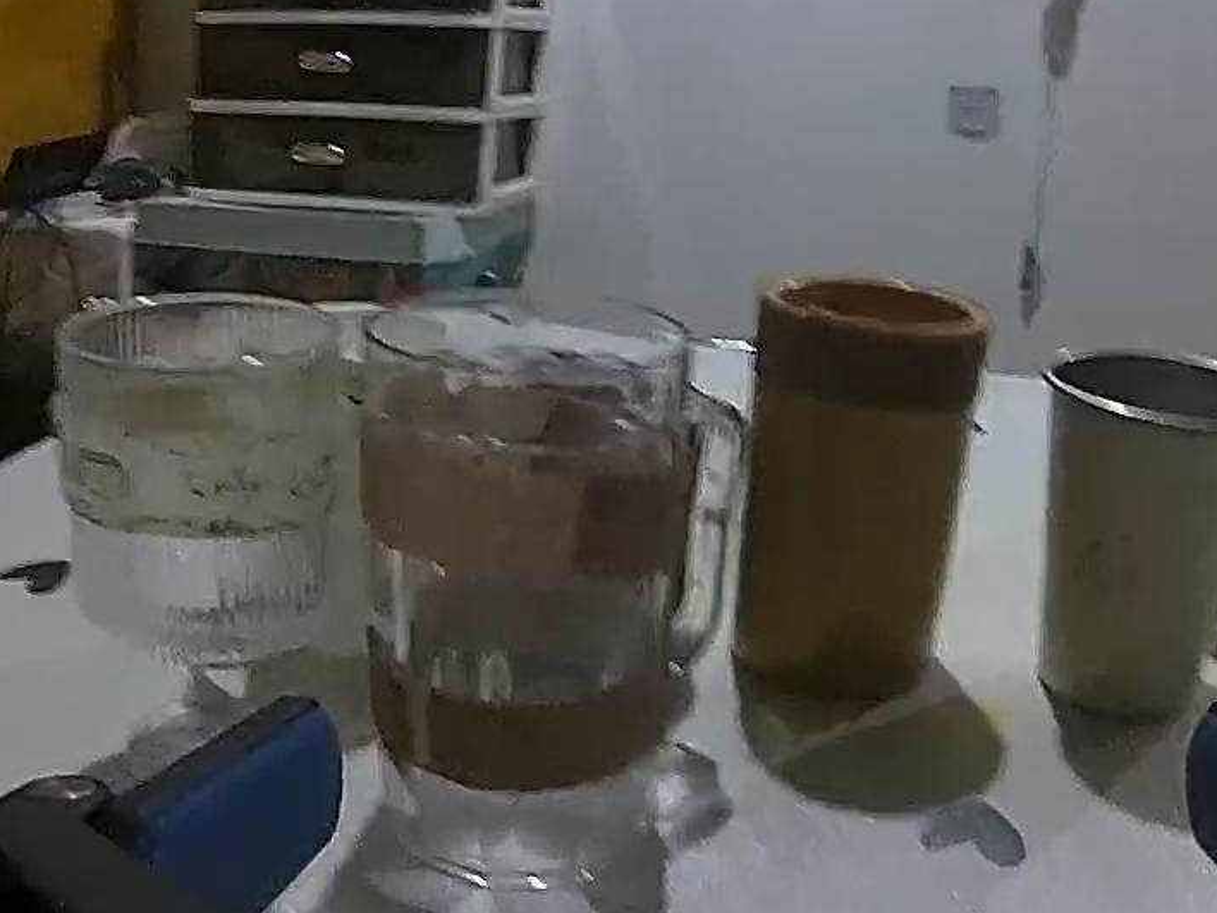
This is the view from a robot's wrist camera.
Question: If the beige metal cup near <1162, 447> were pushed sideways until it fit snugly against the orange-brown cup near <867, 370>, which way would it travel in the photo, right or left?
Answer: Left.

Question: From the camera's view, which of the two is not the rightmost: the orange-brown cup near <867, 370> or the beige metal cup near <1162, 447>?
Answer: The orange-brown cup.

